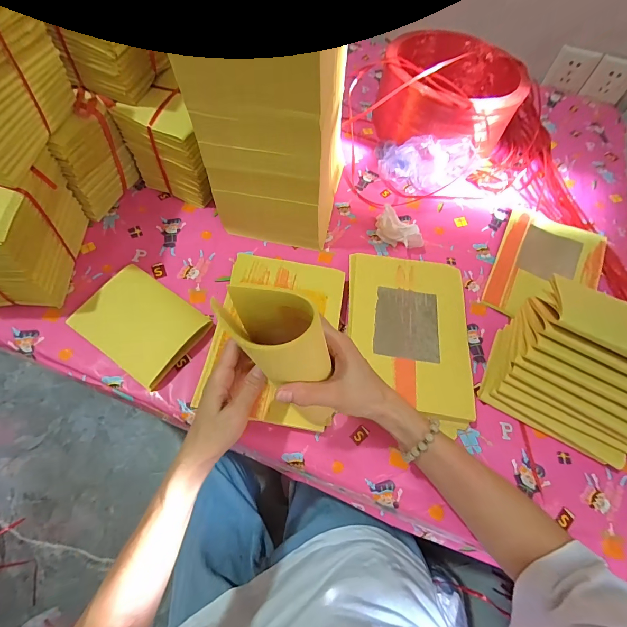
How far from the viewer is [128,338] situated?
449 mm

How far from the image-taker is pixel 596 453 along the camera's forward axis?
40.4 centimetres

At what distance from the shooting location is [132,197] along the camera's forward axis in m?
0.578

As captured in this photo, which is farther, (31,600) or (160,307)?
(31,600)

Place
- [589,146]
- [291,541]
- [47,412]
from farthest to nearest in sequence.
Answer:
[47,412], [589,146], [291,541]

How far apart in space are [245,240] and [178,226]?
11.4 cm

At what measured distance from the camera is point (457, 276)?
0.514 m

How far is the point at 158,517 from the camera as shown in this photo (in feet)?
0.984

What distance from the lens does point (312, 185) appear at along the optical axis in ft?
1.499

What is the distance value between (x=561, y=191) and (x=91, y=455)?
1.429 metres

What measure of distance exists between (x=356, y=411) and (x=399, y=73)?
0.599 m

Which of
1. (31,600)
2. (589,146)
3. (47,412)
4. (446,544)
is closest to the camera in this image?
(446,544)

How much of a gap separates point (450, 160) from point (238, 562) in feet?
2.541

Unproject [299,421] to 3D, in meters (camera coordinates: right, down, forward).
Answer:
(-0.017, 0.128, 0.401)

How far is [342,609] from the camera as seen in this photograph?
0.413 m

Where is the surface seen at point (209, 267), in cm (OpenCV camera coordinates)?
(-16.2, -7.1, 52.7)

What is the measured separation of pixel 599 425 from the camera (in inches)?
15.35

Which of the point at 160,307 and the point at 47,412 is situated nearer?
the point at 160,307

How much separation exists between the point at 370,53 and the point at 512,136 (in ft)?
1.350

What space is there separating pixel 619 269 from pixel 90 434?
1418 millimetres

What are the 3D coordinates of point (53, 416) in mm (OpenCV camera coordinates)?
(-855, 338, 1110)

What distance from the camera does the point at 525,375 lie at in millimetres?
408

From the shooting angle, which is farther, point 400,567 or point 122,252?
point 122,252
